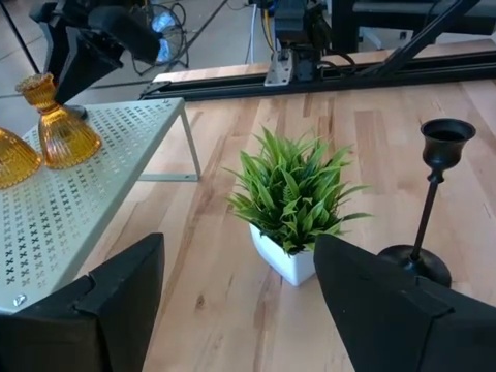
Measured sideways from the fingers, the position of the white pot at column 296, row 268 is 0.071 metres to the right.
Depth-wise, along the approach, the black stemmed holder at column 447, row 133 lies in front of the fingers by 0.141 metres.
The distance from the fingertips to the plant is 0.175 metres.
